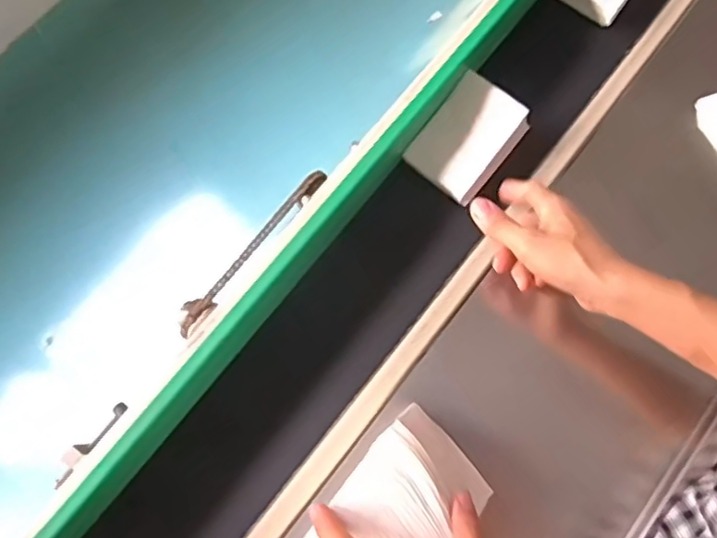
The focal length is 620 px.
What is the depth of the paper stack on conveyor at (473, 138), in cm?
56.3
